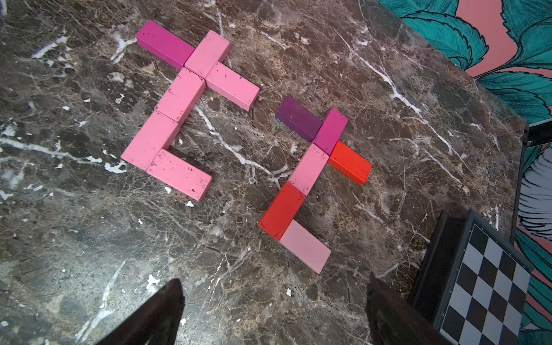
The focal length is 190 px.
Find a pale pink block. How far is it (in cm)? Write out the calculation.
Pixel: (297, 240)
Endpoints: (286, 230), (325, 262)
Apparent size = sqrt((325 - 286)^2 + (262 - 230)^2) = 50 px
Physical size ≈ 5.9 cm
Distance from the camera = focal length * physical size / apparent size = 190 * 5.9 / 50 = 22.4 cm
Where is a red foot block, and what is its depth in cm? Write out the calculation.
Pixel: (274, 222)
Endpoints: (268, 233), (296, 189)
Apparent size = sqrt((296 - 268)^2 + (233 - 189)^2) = 52 px
Physical size ≈ 6.0 cm
Distance from the camera = focal length * physical size / apparent size = 190 * 6.0 / 52 = 21.9 cm
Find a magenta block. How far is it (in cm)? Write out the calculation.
Pixel: (156, 38)
Endpoints: (156, 56), (171, 32)
Apparent size = sqrt((171 - 156)^2 + (56 - 32)^2) = 28 px
Physical size ≈ 3.2 cm
Distance from the camera = focal length * physical size / apparent size = 190 * 3.2 / 28 = 21.7 cm
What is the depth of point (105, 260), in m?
0.193
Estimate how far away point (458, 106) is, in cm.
35.7
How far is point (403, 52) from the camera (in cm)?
34.8
